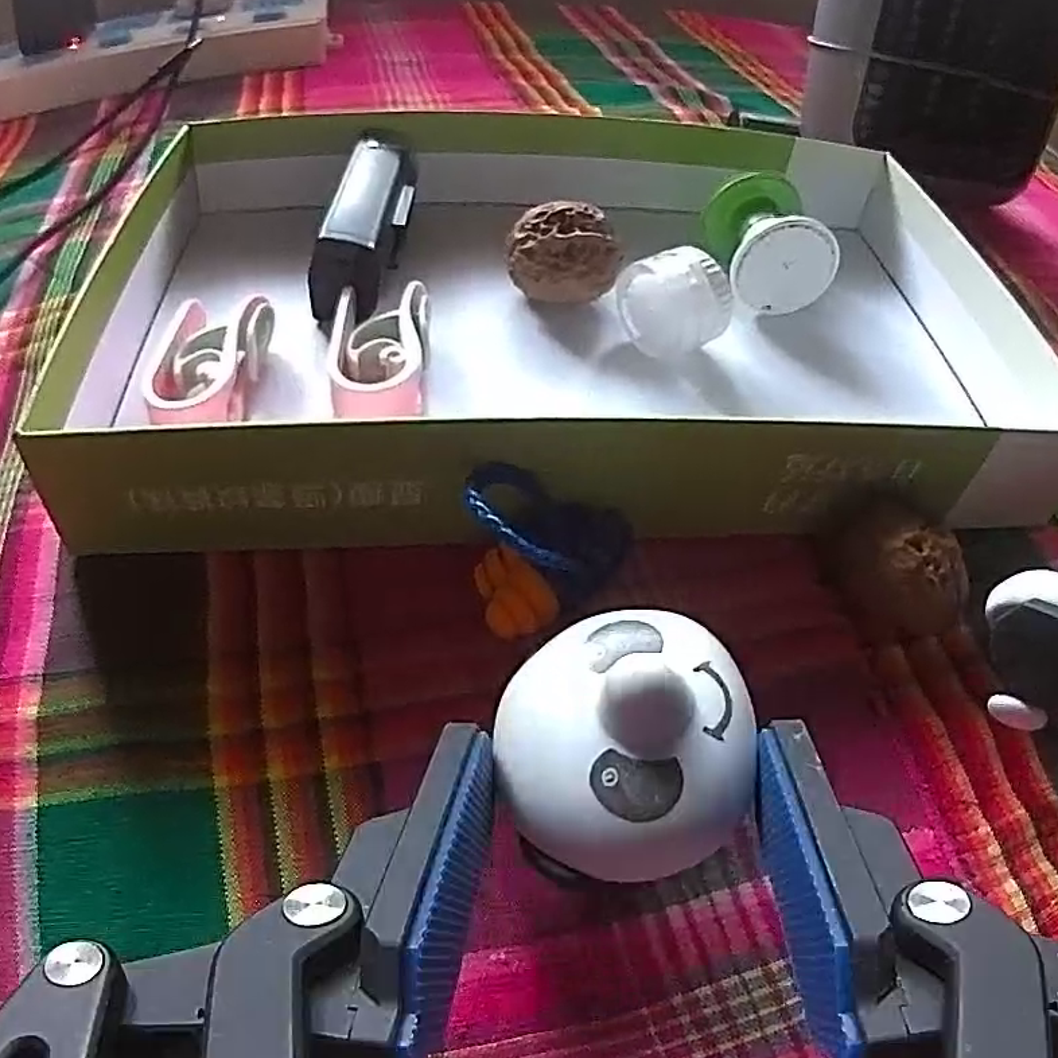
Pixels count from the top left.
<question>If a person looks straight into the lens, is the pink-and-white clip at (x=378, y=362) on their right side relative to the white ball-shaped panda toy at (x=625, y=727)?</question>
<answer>Yes</answer>
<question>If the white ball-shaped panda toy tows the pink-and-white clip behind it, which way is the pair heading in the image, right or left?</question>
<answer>Right</answer>
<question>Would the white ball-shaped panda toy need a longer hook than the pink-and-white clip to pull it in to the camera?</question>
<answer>No</answer>
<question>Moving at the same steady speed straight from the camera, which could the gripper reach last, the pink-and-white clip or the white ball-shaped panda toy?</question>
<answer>The pink-and-white clip</answer>
